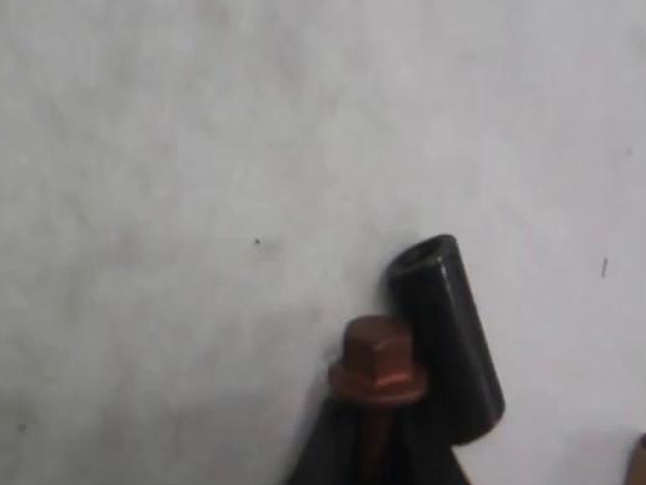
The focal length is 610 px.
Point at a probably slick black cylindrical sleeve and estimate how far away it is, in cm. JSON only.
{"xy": [443, 332], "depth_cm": 12.2}
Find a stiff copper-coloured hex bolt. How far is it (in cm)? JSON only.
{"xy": [379, 359], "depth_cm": 10.2}
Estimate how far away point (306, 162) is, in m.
0.125
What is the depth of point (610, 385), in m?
0.158
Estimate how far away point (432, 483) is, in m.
0.089
